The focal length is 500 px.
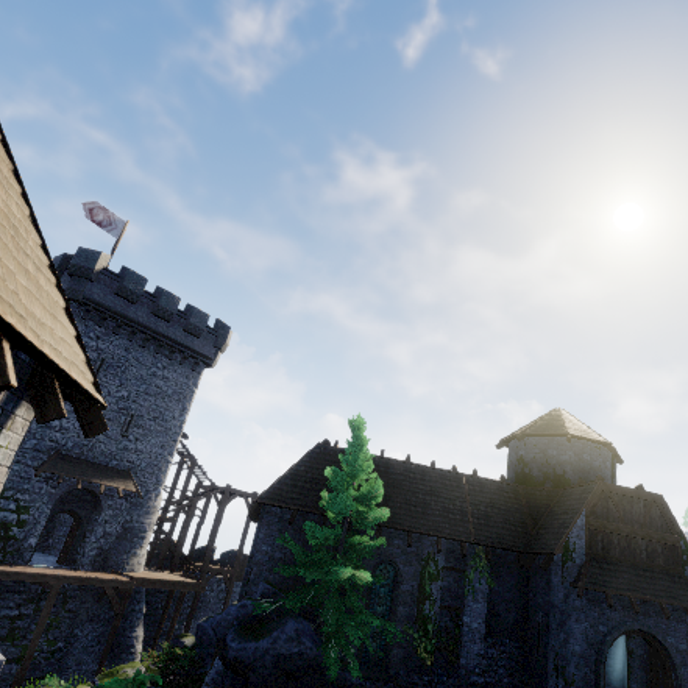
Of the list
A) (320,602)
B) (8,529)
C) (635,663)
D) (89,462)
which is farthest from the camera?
(89,462)

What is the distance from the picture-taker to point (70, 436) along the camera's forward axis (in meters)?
30.5

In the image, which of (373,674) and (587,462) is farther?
(587,462)

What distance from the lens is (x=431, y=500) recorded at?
22.9 m

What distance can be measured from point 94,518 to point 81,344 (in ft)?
91.5

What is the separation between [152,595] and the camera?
35.8 m

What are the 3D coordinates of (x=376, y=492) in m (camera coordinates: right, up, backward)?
(1.40, -5.76, -19.46)

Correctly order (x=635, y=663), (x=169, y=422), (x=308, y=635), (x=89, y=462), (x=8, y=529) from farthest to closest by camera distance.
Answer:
(x=169, y=422)
(x=89, y=462)
(x=8, y=529)
(x=635, y=663)
(x=308, y=635)

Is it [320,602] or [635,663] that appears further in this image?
[635,663]

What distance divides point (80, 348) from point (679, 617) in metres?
23.3

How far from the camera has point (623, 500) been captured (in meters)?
20.5

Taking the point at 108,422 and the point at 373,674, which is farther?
the point at 108,422

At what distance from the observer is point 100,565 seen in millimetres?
31125

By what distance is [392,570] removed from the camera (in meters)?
21.5

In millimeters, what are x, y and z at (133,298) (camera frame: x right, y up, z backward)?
(-13038, 2849, -33112)

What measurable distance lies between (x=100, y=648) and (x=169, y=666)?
32.5 ft

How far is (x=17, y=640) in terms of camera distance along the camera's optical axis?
27.1m

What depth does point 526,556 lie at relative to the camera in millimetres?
22012

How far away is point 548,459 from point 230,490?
26.2 m

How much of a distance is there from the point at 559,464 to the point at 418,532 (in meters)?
8.49

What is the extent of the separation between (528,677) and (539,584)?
357cm

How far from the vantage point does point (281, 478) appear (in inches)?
873

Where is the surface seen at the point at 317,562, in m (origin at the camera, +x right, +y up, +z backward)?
(-0.82, -7.87, -18.35)
